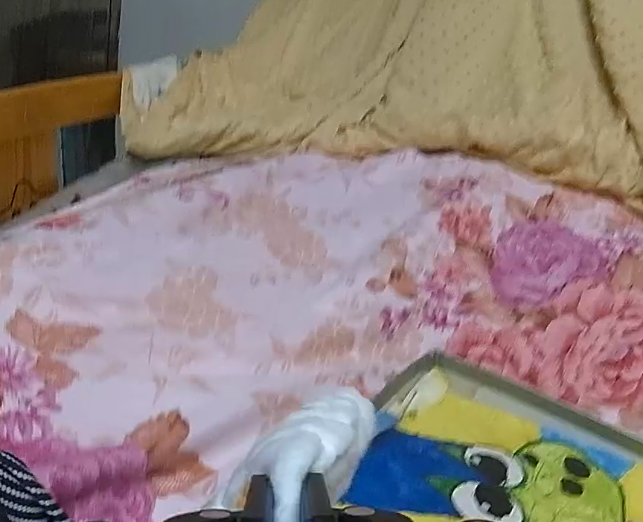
<question>Identify whichever of the point at (507, 50) and the point at (30, 510) lies farther from the camera.</question>
<answer>The point at (507, 50).</answer>
<question>What's the camera's distance to the point at (240, 141)?</question>
<answer>67.1cm.</answer>
<question>How far are the point at (481, 23) and the point at (240, 141) from each other?</question>
<answer>37.8cm.</answer>
